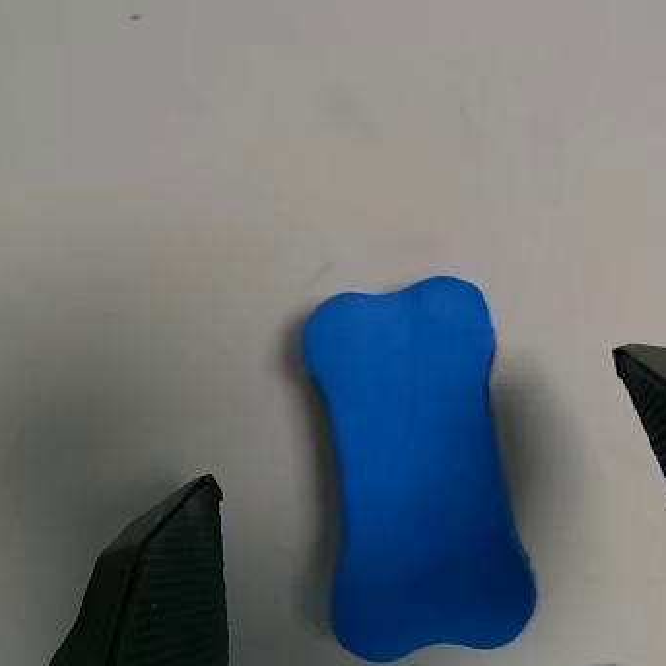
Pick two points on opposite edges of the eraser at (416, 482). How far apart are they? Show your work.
Actual size ≈ 6.7 cm
Endpoints: (392, 291), (438, 643)
Apparent size = √((438 - 392)² + (643 - 291)²) = 355 px
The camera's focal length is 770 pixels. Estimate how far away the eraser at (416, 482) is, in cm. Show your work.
Distance = focal length · actual size / apparent size = 770 · 6.7 / 355 = 14.5 cm
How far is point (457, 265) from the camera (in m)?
0.16
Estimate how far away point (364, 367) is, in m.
0.15
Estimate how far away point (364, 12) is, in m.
0.16
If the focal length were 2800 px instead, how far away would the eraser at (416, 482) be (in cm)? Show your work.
Distance = focal length · actual size / apparent size = 2800 · 6.7 / 355 = 52.8 cm
